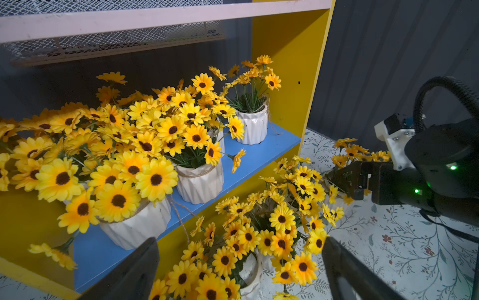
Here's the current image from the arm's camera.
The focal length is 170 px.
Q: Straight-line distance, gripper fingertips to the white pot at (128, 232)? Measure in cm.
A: The fingertips are 20.3 centimetres from the white pot at (128, 232).
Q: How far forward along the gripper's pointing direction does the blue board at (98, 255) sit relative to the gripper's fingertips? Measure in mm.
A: 92 millimetres in the pointing direction.
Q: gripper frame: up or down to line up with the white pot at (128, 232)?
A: In the gripper's frame, the vertical direction toward the white pot at (128, 232) is down.
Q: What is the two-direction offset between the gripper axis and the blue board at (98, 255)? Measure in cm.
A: The alignment correction needed for the blue board at (98, 255) in the gripper's frame is 20.7 centimetres to the left and 15.3 centimetres down.
